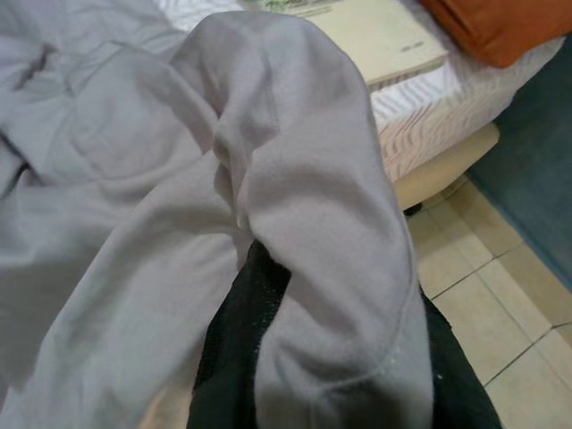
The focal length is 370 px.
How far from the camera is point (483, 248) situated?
0.921 metres

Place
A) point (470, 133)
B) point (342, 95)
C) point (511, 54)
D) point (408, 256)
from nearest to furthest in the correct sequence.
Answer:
point (408, 256)
point (342, 95)
point (511, 54)
point (470, 133)

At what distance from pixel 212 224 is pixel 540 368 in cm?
98.2

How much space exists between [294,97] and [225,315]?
5.8 centimetres

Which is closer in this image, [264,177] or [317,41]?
[264,177]

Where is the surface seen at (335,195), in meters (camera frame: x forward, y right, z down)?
(0.065, 0.008, -0.003)

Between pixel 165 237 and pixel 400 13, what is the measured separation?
48.5cm

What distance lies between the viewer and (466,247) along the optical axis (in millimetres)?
914

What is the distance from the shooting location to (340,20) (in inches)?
17.50

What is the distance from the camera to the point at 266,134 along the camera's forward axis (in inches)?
3.63

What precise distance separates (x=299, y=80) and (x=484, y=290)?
36.74 inches

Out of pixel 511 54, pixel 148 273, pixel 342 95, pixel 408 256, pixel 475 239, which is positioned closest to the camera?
pixel 408 256

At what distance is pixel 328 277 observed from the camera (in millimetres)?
60

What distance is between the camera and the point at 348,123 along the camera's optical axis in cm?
7.7

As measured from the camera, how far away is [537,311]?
0.873 meters

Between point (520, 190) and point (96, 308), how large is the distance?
3.104 feet

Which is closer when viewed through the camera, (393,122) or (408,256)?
(408,256)

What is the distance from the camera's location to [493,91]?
0.522 m

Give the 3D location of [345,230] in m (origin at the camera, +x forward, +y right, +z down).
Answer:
(0.062, 0.010, 0.003)

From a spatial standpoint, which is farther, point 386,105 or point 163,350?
point 386,105

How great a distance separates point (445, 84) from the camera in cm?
44.7

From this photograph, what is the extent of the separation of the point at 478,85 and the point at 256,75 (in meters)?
0.471

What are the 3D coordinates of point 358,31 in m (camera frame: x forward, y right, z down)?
(0.439, 0.086, -0.223)
